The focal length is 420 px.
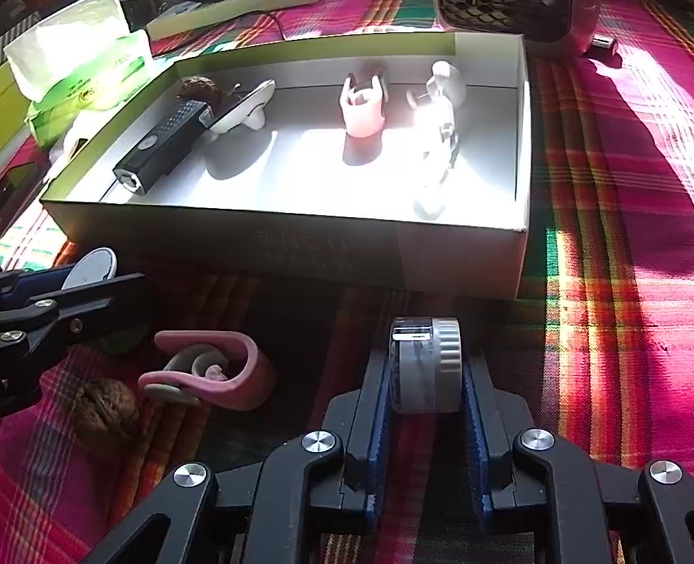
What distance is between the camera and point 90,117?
0.292 metres

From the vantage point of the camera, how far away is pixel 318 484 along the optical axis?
0.248 ft

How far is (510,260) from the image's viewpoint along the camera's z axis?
0.119 m

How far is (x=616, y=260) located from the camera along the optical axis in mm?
134

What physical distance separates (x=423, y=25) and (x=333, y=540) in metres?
0.345

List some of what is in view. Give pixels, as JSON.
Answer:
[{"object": "small clear capsule", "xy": [425, 367]}]

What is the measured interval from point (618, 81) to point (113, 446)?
0.319 metres

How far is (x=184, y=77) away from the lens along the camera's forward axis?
0.270 meters

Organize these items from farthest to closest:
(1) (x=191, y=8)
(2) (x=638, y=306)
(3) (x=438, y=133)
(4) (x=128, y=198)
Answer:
(1) (x=191, y=8) > (4) (x=128, y=198) > (3) (x=438, y=133) > (2) (x=638, y=306)

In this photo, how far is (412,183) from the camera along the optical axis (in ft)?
0.586

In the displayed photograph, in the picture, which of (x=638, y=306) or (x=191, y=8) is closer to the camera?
(x=638, y=306)

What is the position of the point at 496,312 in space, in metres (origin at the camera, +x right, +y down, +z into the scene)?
(0.050, 0.011, 0.136)

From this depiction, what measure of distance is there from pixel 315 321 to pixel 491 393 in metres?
0.073

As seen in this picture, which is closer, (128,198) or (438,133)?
(438,133)

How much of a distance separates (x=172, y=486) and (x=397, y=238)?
9.1 centimetres

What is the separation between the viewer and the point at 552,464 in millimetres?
69

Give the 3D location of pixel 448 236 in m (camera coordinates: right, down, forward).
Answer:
(0.029, -0.013, 0.118)

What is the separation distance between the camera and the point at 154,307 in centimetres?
15.2
